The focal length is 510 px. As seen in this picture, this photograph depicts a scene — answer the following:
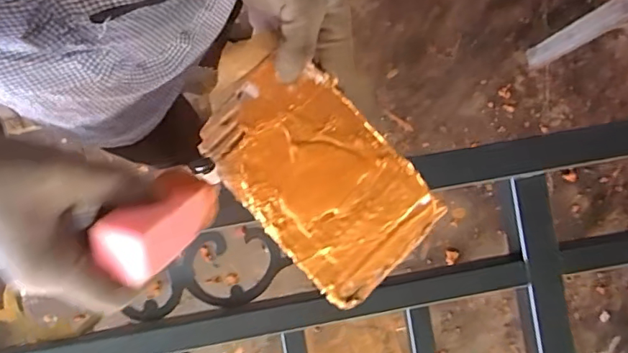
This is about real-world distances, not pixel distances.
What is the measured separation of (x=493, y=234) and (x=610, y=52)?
62.2 centimetres

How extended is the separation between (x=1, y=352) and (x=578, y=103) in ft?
4.552

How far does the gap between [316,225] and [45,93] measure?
0.996 feet

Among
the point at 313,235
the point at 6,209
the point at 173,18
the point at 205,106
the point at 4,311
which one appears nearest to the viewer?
the point at 6,209

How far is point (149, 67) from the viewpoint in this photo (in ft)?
1.633

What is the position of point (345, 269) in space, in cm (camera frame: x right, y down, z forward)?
(2.3, 6.8, 37.3)

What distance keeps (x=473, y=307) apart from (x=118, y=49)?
47.64 inches

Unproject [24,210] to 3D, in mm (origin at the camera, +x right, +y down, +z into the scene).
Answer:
(-148, 17, 258)

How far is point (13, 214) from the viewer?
0.842 feet

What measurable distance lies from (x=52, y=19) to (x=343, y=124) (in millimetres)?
219

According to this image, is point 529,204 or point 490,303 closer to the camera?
point 529,204

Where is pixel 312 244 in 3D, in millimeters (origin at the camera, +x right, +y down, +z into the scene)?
(-1, 49, 369)

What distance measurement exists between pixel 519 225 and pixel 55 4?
490 mm

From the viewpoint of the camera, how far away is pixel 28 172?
0.845ft

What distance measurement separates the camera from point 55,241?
10.52 inches

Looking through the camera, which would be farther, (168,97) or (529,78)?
(529,78)

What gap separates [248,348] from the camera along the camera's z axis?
1.344m

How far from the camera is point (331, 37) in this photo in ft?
1.174

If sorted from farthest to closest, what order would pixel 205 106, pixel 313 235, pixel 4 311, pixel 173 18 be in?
pixel 205 106, pixel 4 311, pixel 173 18, pixel 313 235

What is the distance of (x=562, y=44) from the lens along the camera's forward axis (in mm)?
1268

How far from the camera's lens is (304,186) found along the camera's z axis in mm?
369

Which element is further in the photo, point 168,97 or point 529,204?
point 168,97

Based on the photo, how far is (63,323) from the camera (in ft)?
1.842
